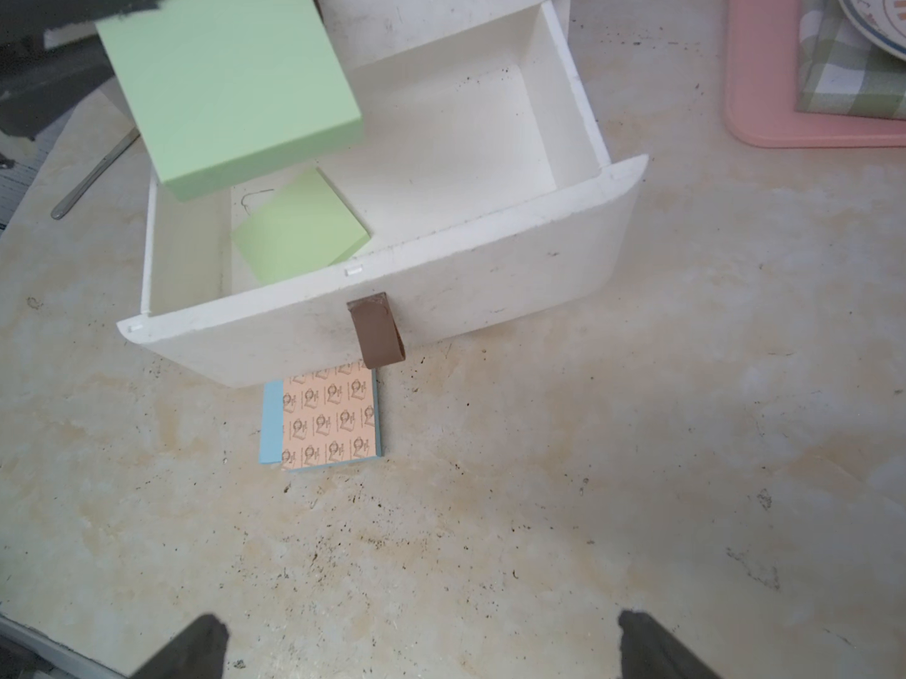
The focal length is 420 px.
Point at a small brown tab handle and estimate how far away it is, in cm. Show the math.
Location: (381, 344)
Endpoints: (367, 297), (386, 364)
Size in the image = sqrt((386 - 367)^2 + (364 - 297)^2) = 70 px
True size: about 3.3 cm
Depth = focal length * true size / size in the image = 420 * 3.3 / 70 = 19.8 cm
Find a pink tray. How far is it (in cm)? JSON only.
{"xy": [765, 120], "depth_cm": 32.4}
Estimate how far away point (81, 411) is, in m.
0.40
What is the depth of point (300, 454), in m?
0.32
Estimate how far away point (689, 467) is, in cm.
26.6
